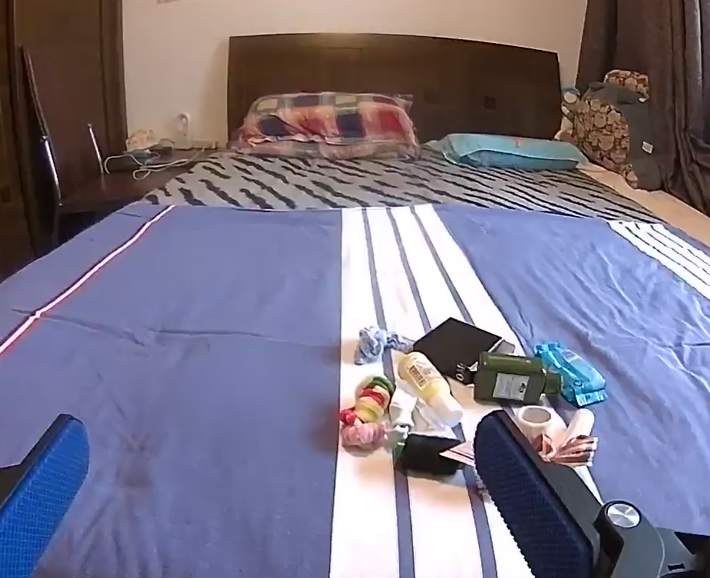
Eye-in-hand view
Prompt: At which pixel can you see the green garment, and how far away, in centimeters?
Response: The camera can't see the green garment from here.

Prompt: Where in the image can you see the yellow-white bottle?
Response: (427, 379)

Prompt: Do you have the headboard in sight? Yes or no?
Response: Yes.

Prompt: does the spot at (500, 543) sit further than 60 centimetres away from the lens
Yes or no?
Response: No.

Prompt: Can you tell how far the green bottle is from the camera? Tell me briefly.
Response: Around 40.2 centimetres.

